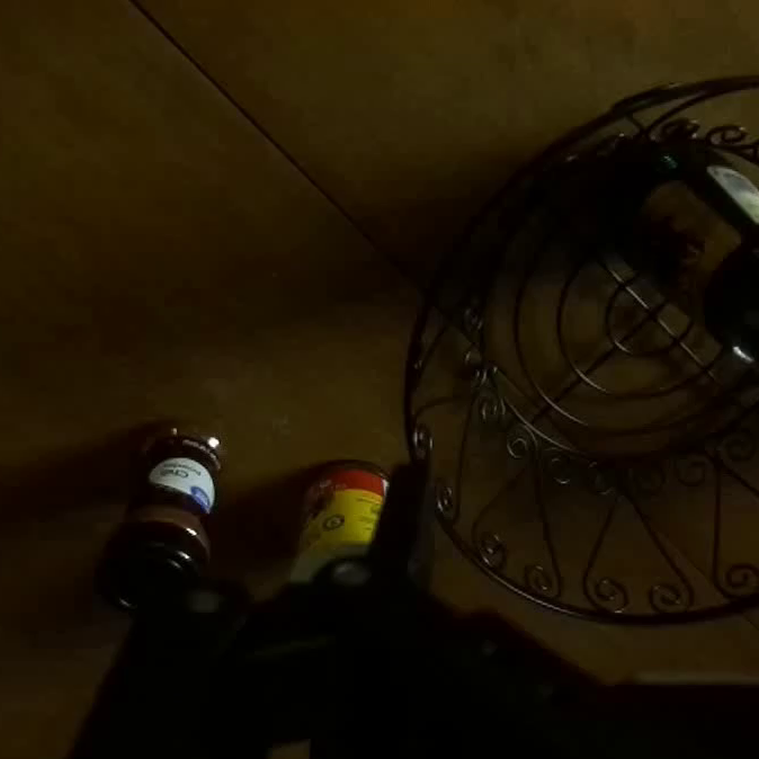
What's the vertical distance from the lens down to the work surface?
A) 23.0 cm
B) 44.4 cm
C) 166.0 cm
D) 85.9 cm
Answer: B) 44.4 cm
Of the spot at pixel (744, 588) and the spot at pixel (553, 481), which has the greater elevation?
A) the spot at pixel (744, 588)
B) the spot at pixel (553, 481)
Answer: A) the spot at pixel (744, 588)
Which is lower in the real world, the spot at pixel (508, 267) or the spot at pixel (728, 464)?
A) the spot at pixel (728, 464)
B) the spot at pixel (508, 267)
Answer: B) the spot at pixel (508, 267)
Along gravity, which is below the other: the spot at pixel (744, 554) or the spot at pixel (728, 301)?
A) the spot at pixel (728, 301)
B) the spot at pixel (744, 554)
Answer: B) the spot at pixel (744, 554)
